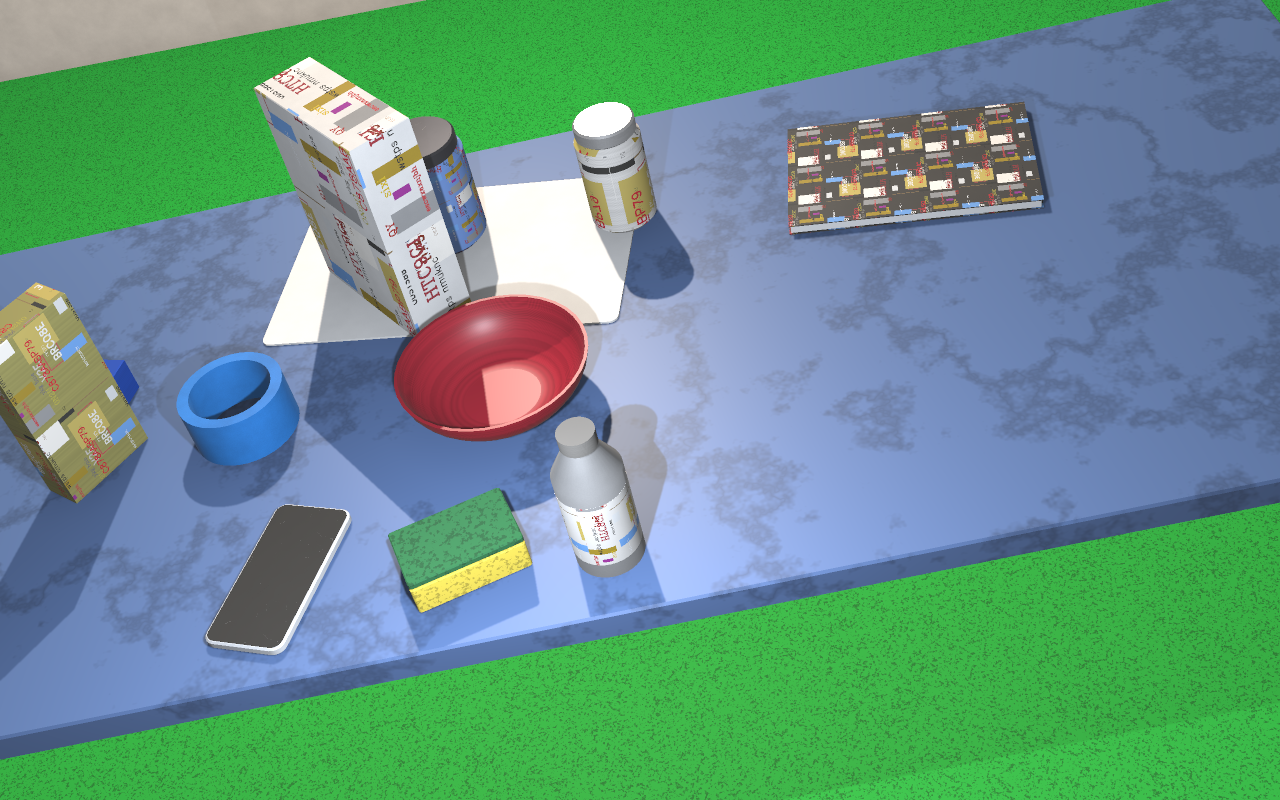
- camera to the bowl at column 492, row 367 distance pls
Options: 73 centimetres | 267 centimetres | 140 centimetres
- 140 centimetres
- Please estimate how far the book at column 912, row 169 lies from the jar at column 614, row 167.
Options: 49 centimetres | 29 centimetres
- 29 centimetres
- Need depth of the surface at column 577, row 16 from the camera.
Options: 366 centimetres | 663 centimetres
- 366 centimetres
- I wonder if the surface at column 751, row 78 is further away from the camera than the jar at column 614, row 167.
Options: Yes | No
- Yes
